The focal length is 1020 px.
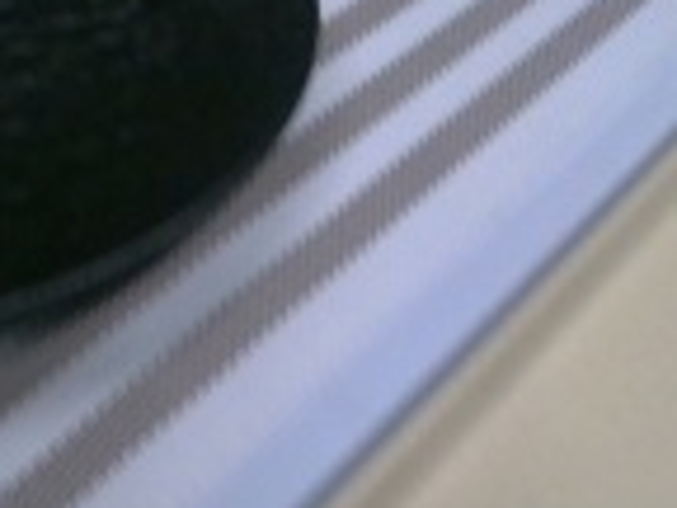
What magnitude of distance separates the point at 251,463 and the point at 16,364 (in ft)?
0.162

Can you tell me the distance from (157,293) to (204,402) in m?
0.028

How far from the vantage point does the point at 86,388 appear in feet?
0.625

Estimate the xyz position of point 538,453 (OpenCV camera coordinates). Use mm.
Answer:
(37, 38, 195)

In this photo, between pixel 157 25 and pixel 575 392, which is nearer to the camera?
pixel 575 392

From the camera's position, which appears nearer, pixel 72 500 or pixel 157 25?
pixel 72 500

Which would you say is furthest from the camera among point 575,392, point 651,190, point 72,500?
point 651,190

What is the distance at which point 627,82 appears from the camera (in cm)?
28.3

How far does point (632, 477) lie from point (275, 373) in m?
0.071

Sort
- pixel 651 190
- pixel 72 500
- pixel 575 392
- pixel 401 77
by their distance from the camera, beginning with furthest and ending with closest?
1. pixel 401 77
2. pixel 651 190
3. pixel 575 392
4. pixel 72 500

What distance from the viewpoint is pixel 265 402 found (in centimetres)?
19.5

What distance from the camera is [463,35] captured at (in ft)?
0.936

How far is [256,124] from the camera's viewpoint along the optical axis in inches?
8.44

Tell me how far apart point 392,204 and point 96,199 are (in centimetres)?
7.0

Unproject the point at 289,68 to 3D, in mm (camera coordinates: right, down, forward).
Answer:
(-11, -40, 228)

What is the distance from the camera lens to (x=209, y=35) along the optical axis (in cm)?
24.1

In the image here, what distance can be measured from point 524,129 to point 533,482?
0.338 feet

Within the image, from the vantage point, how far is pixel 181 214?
0.193 metres

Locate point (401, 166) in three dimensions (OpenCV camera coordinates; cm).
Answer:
(1.4, -2.0, 24.5)

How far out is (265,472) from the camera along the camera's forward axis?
0.184m

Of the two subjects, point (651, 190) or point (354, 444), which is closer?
point (354, 444)

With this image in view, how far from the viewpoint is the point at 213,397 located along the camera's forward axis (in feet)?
0.635

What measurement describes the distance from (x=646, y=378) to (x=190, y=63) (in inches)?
4.73
